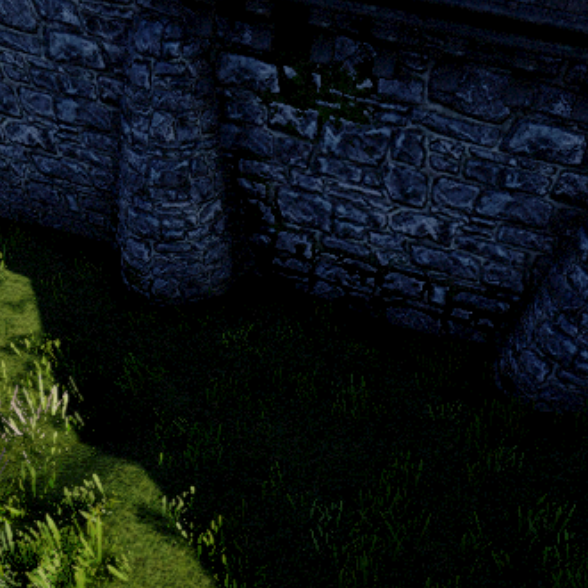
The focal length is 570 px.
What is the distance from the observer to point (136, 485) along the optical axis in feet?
25.5

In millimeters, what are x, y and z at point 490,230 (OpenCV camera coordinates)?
(3521, -1121, 9772)

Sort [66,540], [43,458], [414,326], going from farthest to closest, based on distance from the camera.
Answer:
[414,326] > [43,458] > [66,540]

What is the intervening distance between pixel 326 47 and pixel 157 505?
274 inches

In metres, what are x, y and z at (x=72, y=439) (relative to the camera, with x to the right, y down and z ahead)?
(-3.39, 2.26, 9.27)

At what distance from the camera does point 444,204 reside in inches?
386

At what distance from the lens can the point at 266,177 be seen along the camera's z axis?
35.9 feet

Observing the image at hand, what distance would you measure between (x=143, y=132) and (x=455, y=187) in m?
5.45

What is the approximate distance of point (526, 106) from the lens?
8.23m

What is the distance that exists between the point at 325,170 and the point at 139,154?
3267 mm

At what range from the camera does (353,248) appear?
11.2 meters

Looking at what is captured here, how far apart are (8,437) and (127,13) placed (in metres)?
7.07

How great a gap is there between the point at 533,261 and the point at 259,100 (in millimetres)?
5581

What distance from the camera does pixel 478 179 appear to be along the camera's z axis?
9.26 metres

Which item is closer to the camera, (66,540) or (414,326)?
(66,540)

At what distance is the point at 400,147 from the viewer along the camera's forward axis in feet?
31.0

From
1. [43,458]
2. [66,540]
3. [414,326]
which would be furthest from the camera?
[414,326]

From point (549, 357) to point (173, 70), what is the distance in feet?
25.5

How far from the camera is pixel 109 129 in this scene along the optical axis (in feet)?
38.2

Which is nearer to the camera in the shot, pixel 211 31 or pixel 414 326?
pixel 211 31

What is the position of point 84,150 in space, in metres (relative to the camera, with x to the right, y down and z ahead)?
(-4.21, -2.95, 12.27)

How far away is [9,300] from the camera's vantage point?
1174cm
